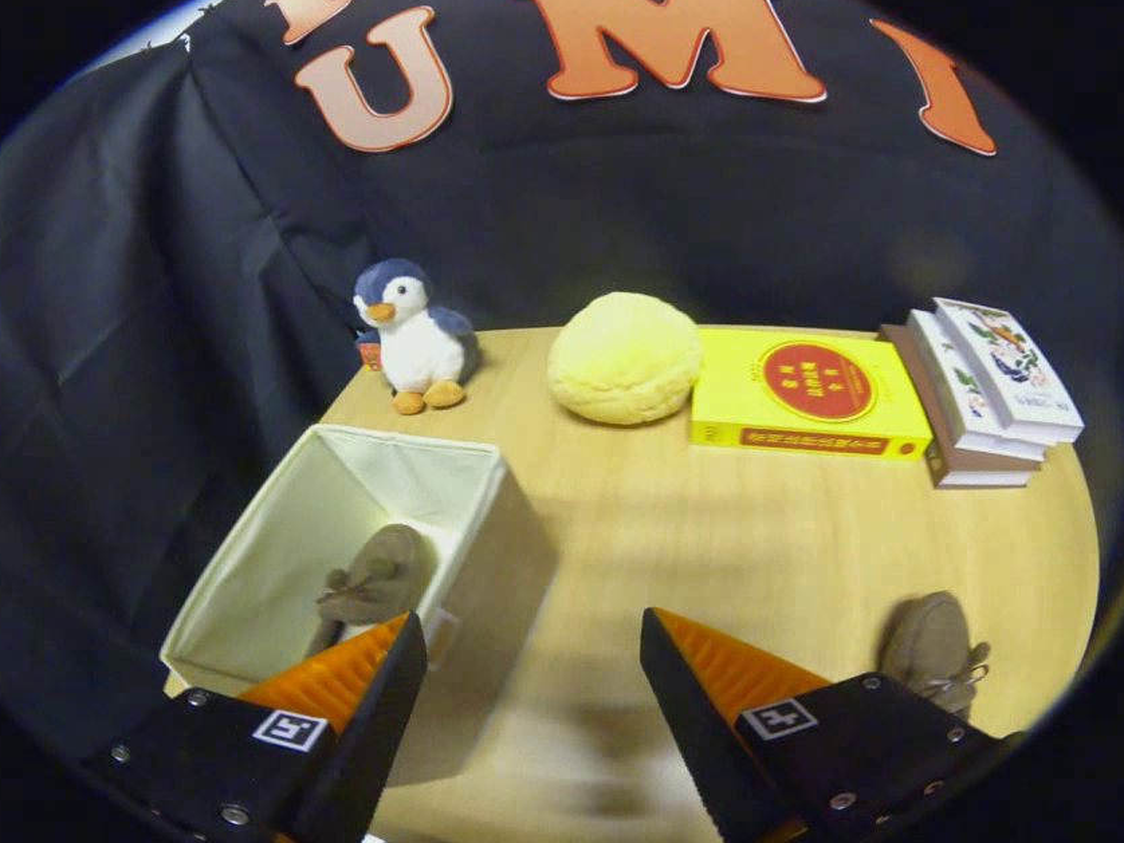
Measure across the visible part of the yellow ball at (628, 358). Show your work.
Actual size ≈ 14.7 cm
Opposite edges: (549, 358), (699, 358)
Size in pixels = 699 − 549 = 150 px
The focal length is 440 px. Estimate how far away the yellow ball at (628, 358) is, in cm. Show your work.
Distance from the camera = focal length × actual size / size in pixels = 440 × 14.7 / 150 = 43.1 cm
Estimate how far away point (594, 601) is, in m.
0.339
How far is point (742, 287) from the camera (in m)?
0.533
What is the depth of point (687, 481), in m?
0.395
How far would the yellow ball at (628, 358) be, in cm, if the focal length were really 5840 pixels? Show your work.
Distance from the camera = focal length × actual size / size in pixels = 5840 × 14.7 / 150 = 572.3 cm
